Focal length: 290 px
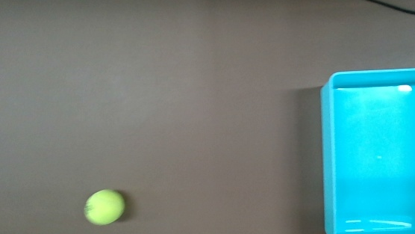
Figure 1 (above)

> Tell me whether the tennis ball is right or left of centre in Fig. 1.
left
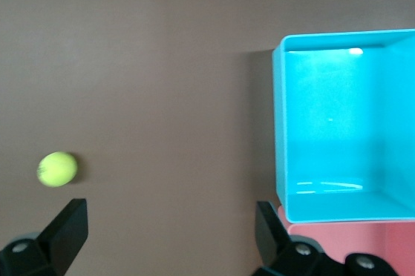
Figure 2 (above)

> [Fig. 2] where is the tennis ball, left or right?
left
